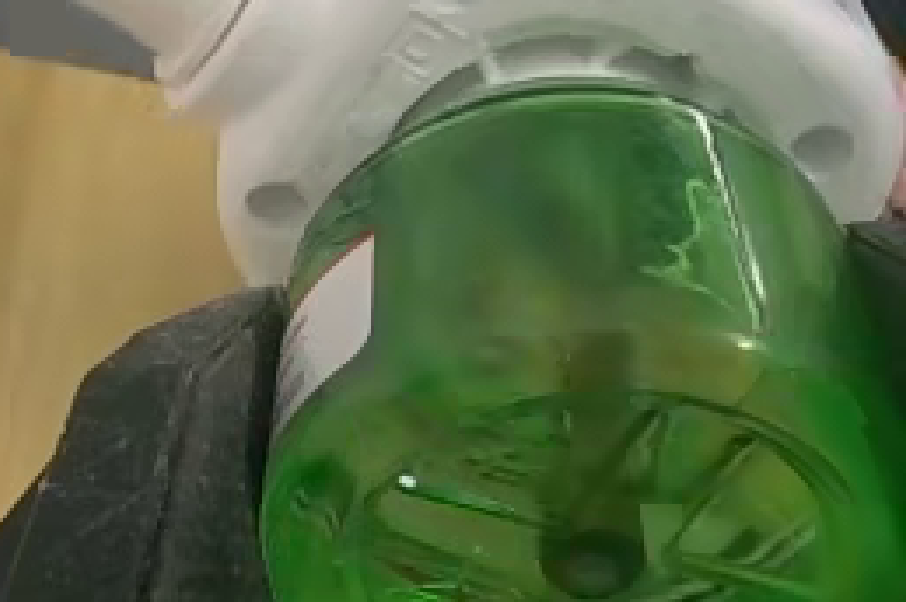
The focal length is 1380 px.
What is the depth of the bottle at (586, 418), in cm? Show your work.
Real size ≈ 4.0 cm
Opposite edges: (261, 519), (866, 332)
Apparent size = sqrt((866 - 261)^2 + (519 - 332)^2) = 633 px
Distance from the camera = focal length * real size / apparent size = 1380 * 4.0 / 633 = 8.7 cm
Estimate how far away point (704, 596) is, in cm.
9.2
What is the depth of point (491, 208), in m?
0.088
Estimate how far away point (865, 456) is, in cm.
8.3
